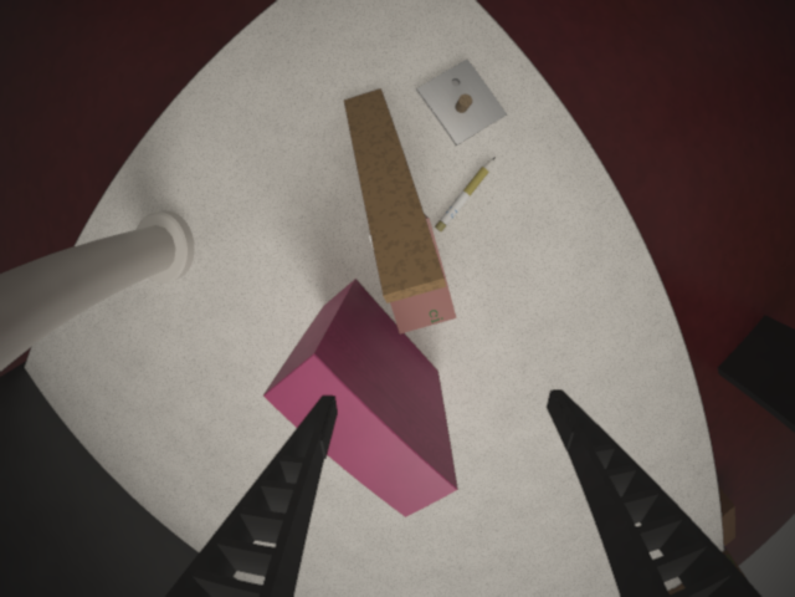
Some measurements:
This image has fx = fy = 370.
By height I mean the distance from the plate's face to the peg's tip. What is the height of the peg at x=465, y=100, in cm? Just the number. 3.0
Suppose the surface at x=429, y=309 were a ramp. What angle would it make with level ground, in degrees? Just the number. 0
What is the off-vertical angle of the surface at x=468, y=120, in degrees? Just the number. 89
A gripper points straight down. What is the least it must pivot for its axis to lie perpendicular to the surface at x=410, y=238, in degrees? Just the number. 42
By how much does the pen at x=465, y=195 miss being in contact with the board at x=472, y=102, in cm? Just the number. 3.1
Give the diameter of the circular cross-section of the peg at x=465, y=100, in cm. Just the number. 1.3
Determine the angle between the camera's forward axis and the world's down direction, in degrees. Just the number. 17
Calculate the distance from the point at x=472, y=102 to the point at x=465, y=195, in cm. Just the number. 10.1
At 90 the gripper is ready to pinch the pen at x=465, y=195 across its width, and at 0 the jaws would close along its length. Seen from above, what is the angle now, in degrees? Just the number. 52
